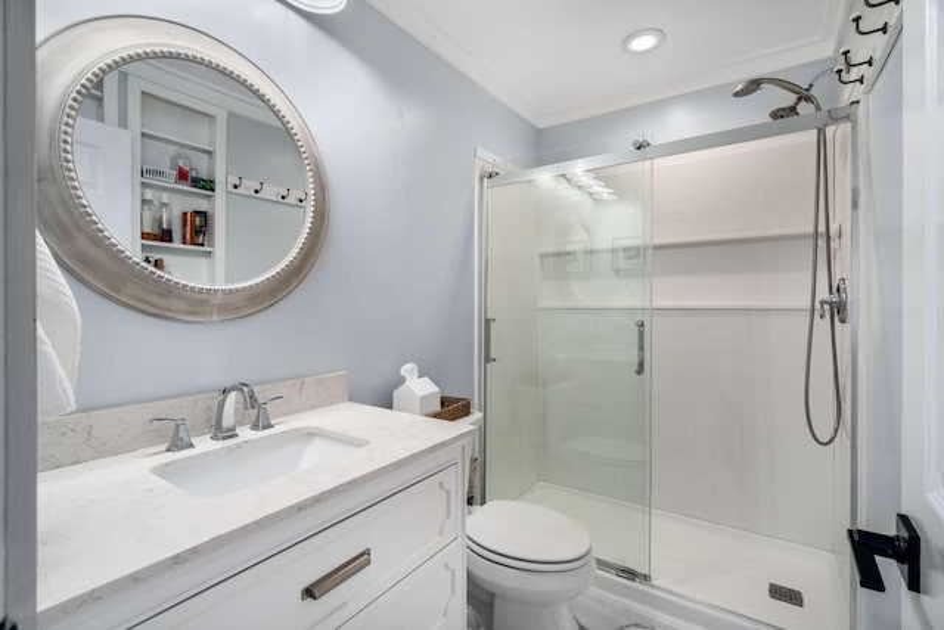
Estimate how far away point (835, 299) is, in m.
1.54
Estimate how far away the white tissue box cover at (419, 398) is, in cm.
161.3
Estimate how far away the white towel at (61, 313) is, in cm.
57.9
